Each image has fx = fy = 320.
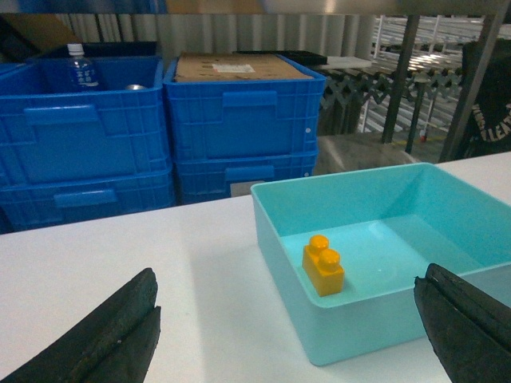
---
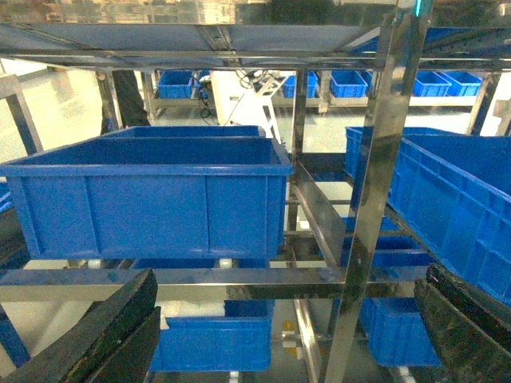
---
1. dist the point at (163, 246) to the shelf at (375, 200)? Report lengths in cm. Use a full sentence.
The distance of the point at (163, 246) from the shelf at (375, 200) is about 35.1 cm.
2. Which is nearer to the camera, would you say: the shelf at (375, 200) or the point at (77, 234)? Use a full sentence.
Of the shelf at (375, 200) and the point at (77, 234), the camera is closer to the shelf at (375, 200).
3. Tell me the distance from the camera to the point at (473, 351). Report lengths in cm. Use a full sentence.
Relative to the camera, the point at (473, 351) sits at a depth of 7.8 cm.
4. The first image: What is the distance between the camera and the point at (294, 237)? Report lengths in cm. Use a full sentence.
The point at (294, 237) lies at roughly 52.6 cm from the camera.
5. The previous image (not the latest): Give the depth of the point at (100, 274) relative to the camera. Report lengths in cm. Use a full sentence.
Relative to the camera, the point at (100, 274) sits at a depth of 45.8 cm.
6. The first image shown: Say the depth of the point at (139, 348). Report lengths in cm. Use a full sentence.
In camera coordinates, the point at (139, 348) has a depth of 8.6 cm.
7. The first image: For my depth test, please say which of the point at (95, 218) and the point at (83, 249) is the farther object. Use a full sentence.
Between the point at (95, 218) and the point at (83, 249), the one lying at greater depth is the point at (95, 218).
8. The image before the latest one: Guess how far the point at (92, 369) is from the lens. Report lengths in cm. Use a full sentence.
The distance from the camera to the point at (92, 369) is 6.8 cm.
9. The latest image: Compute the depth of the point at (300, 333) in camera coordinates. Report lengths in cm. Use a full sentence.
The photo places the point at (300, 333) at a depth of 110.8 cm.
